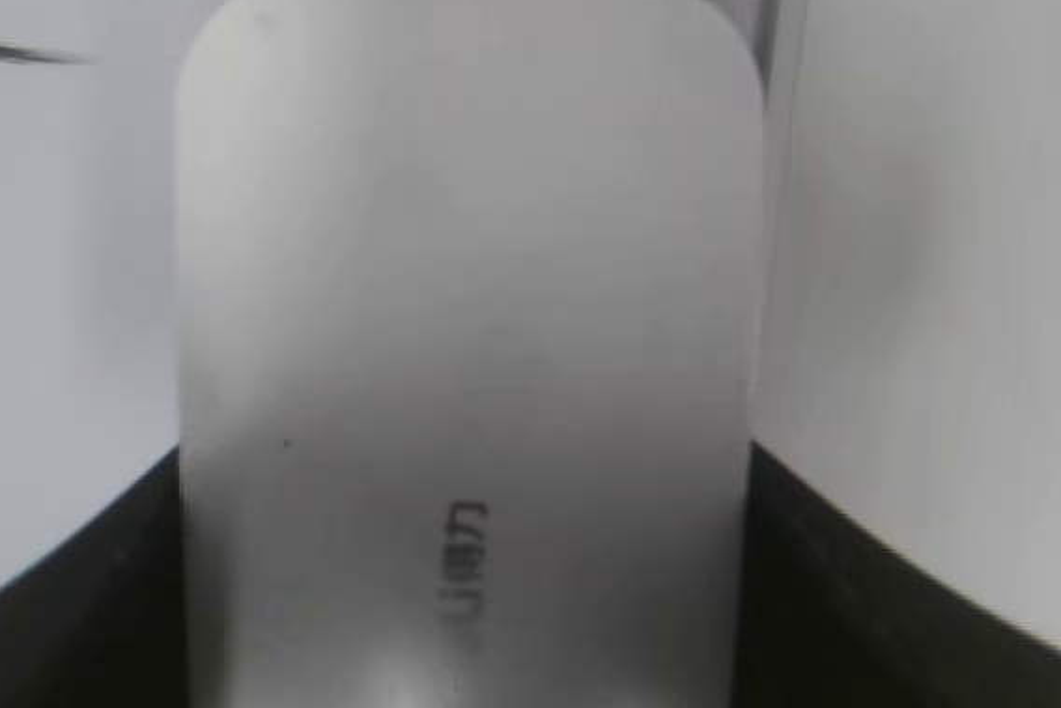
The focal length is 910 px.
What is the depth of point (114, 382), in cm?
17.6
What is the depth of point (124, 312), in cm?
17.4
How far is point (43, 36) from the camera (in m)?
0.169
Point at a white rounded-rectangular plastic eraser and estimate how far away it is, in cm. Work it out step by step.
Position in the image: (469, 208)
Edges: (183, 375), (748, 375)
Size in the image = 748 - 183 = 565 px
Physical size ≈ 5.7 cm
Depth = focal length × physical size / size in the image = 910 × 5.7 / 565 = 9.2 cm
